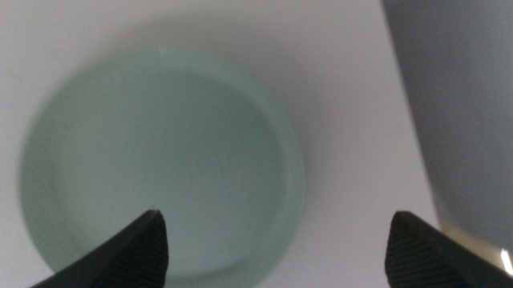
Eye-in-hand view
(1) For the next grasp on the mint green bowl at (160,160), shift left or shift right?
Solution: left
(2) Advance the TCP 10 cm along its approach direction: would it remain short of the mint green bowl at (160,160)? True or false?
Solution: true
